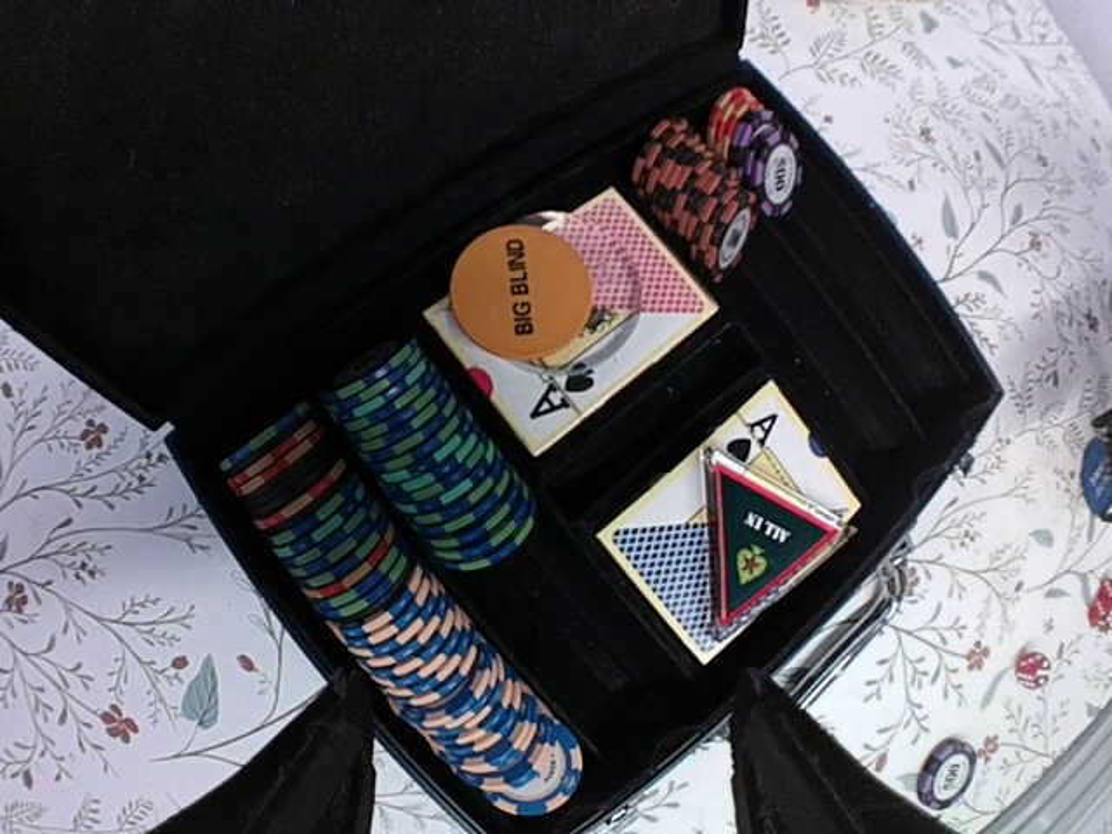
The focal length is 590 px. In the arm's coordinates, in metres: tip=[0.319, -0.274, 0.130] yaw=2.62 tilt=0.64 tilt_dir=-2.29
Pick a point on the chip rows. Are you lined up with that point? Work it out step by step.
Chip rows: at (419, 575)
Spot straight below the gripper: (509, 613)
Error right in the picture ≈ -0.030 m
Error up in the picture ≈ 0.015 m
Picture right, in the arm's axes = (cos(yaw), sin(yaw)) = (cos(2.62), sin(2.62)) = (-0.867, 0.498)
Picture up, in the arm's axes = (-sin(yaw), cos(yaw)) = (-0.498, -0.867)
Move = error right × picture right + error up × picture up = -0.030 × (-0.867, 0.498) + 0.015 × (-0.498, -0.867) = (0.019, -0.028) m
Goal = tip + move = (0.319, -0.274) + (0.019, -0.028) = (0.338, -0.302) m
Length of the move = √(0.019² + (-0.028)²) = 0.034 m
Lined up (within 0.02 m)? 0.034 ≥ 0.02, so no
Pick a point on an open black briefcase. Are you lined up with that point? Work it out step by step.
Open black briefcase: at (904, 372)
Spot straight below the gripper: (509, 613)
Error right in the picture ≈ 0.181 m
Error up in the picture ≈ 0.094 m
Picture right, in the arm's axes = (cos(yaw), sin(yaw)) = (cos(2.62), sin(2.62)) = (-0.867, 0.498)
Picture up, in the arm's axes = (-sin(yaw), cos(yaw)) = (-0.498, -0.867)
Move = error right × picture right + error up × picture up = 0.181 × (-0.867, 0.498) + 0.094 × (-0.498, -0.867) = (-0.204, 0.009) m
Goal = tip + move = (0.319, -0.274) + (-0.204, 0.009) = (0.115, -0.265) m
Length of the move = √((-0.204)² + 0.009²) = 0.204 m
Lined up (within 0.02 m)? 0.204 ≥ 0.02, so no
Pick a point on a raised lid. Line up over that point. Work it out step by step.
Raised lid: at (350, 141)
Spot straight below the gripper: (509, 613)
Error right in the picture ≈ -0.055 m
Error up in the picture ≈ 0.146 m
Picture right, in the arm's axes = (cos(yaw), sin(yaw)) = (cos(2.62), sin(2.62)) = (-0.867, 0.498)
Picture up, in the arm's axes = (-sin(yaw), cos(yaw)) = (-0.498, -0.867)
Move = error right × picture right + error up × picture up = -0.055 × (-0.867, 0.498) + 0.146 × (-0.498, -0.867) = (-0.025, -0.154) m
Goal = tip + move = (0.319, -0.274) + (-0.025, -0.154) = (0.294, -0.428) m
Length of the move = √((-0.025)² + (-0.154)²) = 0.156 m
Lined up to begin with (within 0.02 m)? 0.156 ≥ 0.02, so no
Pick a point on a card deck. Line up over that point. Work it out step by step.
Card deck: at (669, 556)
Spot straight below the gripper: (509, 613)
Error right in the picture ≈ 0.056 m
Error up in the picture ≈ 0.019 m
Picture right, in the arm's axes = (cos(yaw), sin(yaw)) = (cos(2.62), sin(2.62)) = (-0.867, 0.498)
Picture up, in the arm's axes = (-sin(yaw), cos(yaw)) = (-0.498, -0.867)
Move = error right × picture right + error up × picture up = 0.056 × (-0.867, 0.498) + 0.019 × (-0.498, -0.867) = (-0.058, 0.011) m
Goal = tip + move = (0.319, -0.274) + (-0.058, 0.011) = (0.261, -0.263) m
Length of the move = √((-0.058)² + 0.011²) = 0.059 m
Lined up to begin with (within 0.02 m)? 0.059 ≥ 0.02, so no
